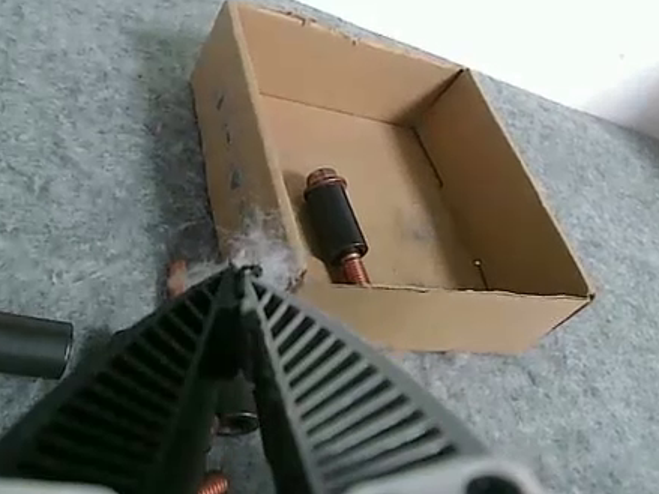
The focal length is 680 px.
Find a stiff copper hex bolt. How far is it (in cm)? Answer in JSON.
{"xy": [343, 243], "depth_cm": 29.6}
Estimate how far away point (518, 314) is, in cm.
28.6
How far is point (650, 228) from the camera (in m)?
0.483
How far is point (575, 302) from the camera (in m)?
0.291
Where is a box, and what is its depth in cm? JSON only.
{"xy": [476, 271], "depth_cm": 35.1}
